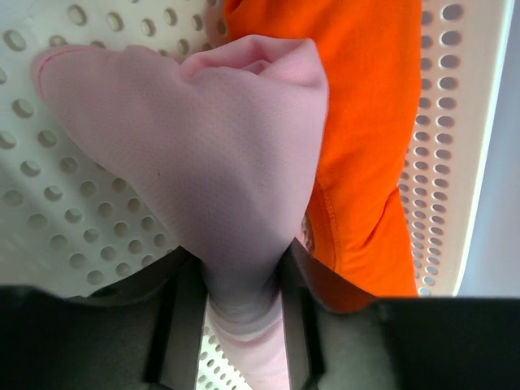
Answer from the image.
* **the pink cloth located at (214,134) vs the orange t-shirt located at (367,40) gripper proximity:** the pink cloth
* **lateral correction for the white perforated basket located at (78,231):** left
